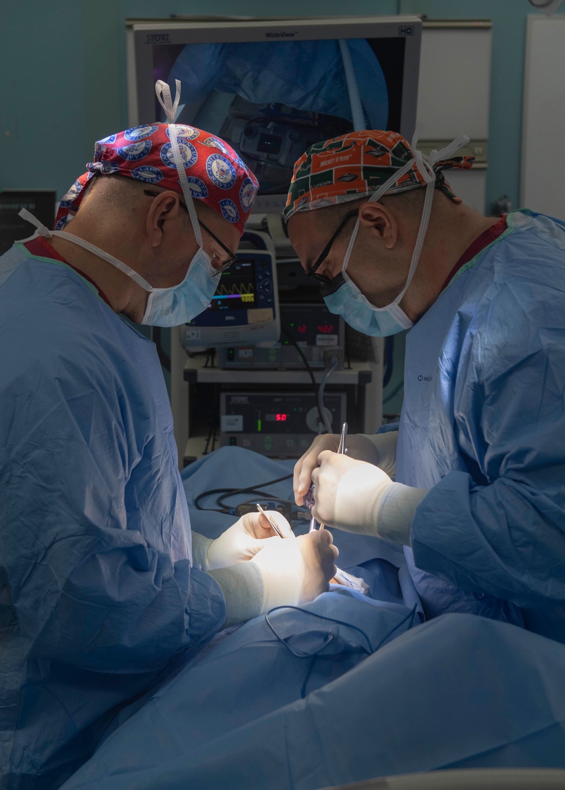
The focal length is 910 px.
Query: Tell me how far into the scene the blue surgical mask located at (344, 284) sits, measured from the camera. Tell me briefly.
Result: 1.34 m, roughly.
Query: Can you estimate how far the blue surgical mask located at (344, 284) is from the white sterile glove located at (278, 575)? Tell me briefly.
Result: roughly 0.43 m
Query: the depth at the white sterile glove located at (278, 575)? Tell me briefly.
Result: Depth: 1.22 m.
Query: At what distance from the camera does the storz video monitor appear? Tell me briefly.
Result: Close to 1.85 m.
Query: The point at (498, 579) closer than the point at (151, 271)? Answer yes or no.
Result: yes
